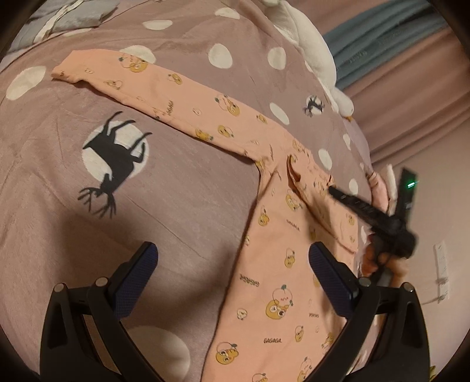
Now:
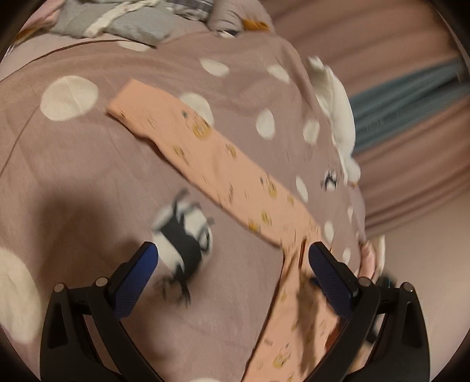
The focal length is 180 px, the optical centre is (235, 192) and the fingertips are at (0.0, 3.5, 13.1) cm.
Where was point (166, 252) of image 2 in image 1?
[94, 164]
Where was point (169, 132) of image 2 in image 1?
[104, 74]
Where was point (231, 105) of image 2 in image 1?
[174, 45]
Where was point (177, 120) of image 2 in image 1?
[113, 65]
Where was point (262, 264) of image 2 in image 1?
[224, 175]
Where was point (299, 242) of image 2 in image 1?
[281, 160]
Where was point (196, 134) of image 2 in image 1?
[132, 70]
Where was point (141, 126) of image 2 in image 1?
[77, 75]
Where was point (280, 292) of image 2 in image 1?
[257, 212]
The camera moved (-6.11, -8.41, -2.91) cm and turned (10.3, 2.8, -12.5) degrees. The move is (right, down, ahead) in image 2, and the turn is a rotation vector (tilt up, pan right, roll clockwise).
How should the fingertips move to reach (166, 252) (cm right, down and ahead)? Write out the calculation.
Same point in image 1: (94, 164)
Lens distortion: too large to triangulate
Estimated depth ≈ 14.7 cm
Right of the camera ≈ -6.3 cm
Down from the camera ≈ 5.4 cm
From the fingertips = (right, down, depth) - fingertips = (-6.3, 5.4, 14.7) - (0.0, 3.5, 13.1) = (-6.3, 1.9, 1.6) cm
Between the fingers? no
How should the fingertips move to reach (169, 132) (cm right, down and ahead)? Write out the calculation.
Same point in image 1: (104, 74)
Lens distortion: too large to triangulate
Estimated depth ≈ 19.7 cm
Right of the camera ≈ -7.9 cm
Down from the camera ≈ -7.1 cm
From the fingertips = (right, down, depth) - fingertips = (-7.9, -7.1, 19.7) - (0.0, 3.5, 13.1) = (-7.9, -10.6, 6.6) cm
Between the fingers? no
